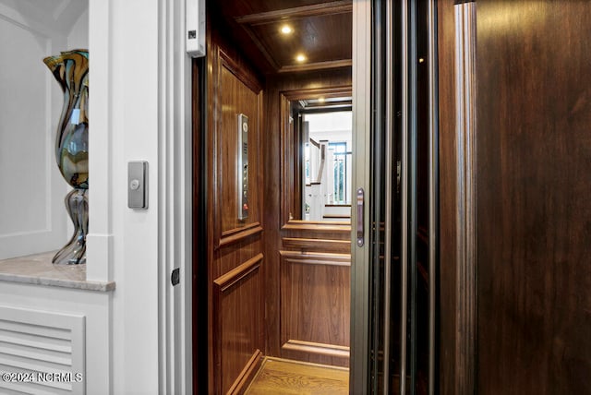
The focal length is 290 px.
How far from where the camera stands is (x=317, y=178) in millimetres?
2291

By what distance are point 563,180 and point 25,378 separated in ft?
5.04

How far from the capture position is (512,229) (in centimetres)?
40

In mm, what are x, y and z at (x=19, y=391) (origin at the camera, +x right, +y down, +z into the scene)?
(-964, 679, 1004)

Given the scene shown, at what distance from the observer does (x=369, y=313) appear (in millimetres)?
976

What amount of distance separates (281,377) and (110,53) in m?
2.08

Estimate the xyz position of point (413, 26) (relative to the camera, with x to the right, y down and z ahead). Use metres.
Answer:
(0.39, -0.57, 0.96)

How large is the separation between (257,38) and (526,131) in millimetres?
1638

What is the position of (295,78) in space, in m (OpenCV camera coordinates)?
(0.00, -0.89, 2.16)

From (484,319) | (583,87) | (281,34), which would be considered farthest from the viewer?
(281,34)

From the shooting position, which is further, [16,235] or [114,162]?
[16,235]

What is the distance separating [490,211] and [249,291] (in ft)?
5.56

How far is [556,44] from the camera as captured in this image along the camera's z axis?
0.30 m

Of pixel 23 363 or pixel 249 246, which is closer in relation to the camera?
pixel 23 363

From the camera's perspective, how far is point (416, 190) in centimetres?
97

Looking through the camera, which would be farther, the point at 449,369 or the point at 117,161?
the point at 117,161

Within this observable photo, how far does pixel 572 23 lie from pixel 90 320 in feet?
4.15

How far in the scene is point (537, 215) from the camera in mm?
342

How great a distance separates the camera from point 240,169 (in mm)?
1789

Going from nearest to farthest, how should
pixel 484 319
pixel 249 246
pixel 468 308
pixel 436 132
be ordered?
pixel 484 319, pixel 468 308, pixel 436 132, pixel 249 246

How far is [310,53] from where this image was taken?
190cm

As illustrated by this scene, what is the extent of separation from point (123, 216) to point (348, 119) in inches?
67.3

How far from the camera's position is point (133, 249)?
0.91 metres
